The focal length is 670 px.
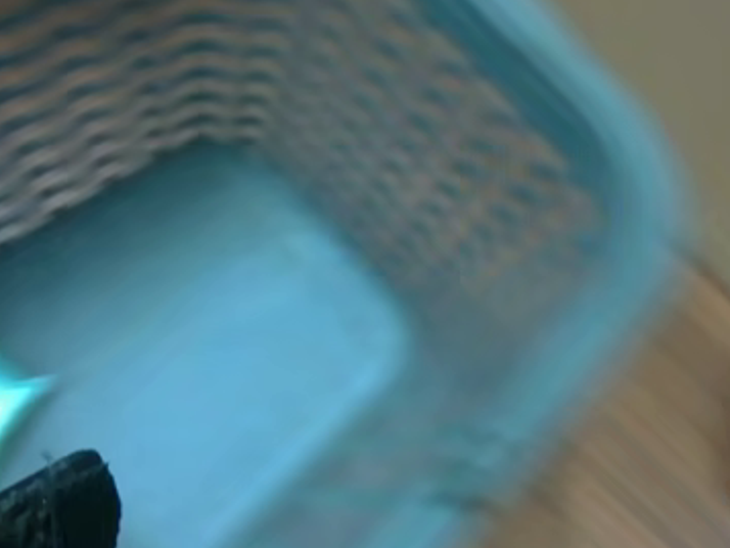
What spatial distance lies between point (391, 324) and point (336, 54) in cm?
19.7

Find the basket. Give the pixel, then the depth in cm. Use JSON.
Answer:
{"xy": [602, 150], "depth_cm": 26.9}

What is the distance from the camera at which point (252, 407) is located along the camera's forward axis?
1.460ft

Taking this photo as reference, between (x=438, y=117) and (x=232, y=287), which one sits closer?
(x=438, y=117)

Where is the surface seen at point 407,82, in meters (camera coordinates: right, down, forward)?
(0.023, -0.098, 0.339)

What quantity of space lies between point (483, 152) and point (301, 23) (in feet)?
0.423

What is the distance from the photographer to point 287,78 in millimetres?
413

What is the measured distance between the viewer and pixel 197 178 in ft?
1.635

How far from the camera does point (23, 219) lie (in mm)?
443

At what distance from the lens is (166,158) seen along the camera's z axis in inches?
19.62

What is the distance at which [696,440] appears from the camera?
0.541 m

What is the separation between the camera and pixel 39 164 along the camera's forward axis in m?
0.417

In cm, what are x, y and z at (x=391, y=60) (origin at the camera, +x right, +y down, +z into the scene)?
(1.4, -11.0, 33.9)

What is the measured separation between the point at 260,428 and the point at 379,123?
0.208 metres

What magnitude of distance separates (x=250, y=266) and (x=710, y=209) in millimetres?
403

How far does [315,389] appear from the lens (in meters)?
0.457

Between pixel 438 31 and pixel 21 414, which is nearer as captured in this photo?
pixel 438 31

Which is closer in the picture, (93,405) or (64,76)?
(64,76)
